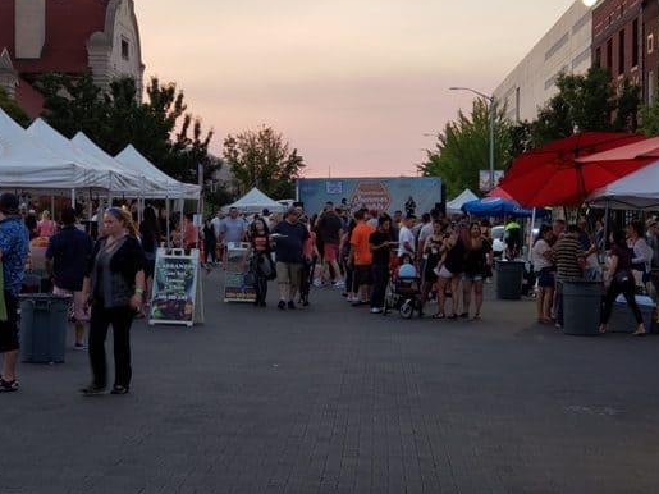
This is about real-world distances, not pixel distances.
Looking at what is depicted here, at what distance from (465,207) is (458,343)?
1858 centimetres

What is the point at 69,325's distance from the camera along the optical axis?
18.6 m

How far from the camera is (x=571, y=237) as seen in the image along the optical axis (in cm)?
1937

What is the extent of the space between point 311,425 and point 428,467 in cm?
178

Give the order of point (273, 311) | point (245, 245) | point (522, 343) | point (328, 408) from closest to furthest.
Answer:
1. point (328, 408)
2. point (522, 343)
3. point (273, 311)
4. point (245, 245)

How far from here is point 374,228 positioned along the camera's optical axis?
989 inches

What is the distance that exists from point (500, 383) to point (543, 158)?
6676mm

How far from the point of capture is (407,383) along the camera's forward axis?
1263 centimetres

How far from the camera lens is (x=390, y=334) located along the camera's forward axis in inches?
714

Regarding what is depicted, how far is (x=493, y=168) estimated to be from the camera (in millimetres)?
71705

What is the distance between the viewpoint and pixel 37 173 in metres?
19.5

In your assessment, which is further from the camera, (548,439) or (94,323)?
(94,323)

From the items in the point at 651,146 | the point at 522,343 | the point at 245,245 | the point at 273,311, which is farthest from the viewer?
the point at 245,245

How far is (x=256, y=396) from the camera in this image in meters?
11.5

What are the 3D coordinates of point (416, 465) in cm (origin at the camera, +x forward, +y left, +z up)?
(841, -60, -152)

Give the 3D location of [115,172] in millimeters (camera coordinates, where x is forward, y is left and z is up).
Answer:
(21853, 3897, 1365)

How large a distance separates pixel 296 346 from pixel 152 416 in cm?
607

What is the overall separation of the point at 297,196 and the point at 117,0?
120 feet

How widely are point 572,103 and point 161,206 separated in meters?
23.5

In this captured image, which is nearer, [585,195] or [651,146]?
[651,146]

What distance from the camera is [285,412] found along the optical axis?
34.5ft

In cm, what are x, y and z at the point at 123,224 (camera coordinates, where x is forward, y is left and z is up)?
(1172, 201, 22)

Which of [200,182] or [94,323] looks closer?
[94,323]
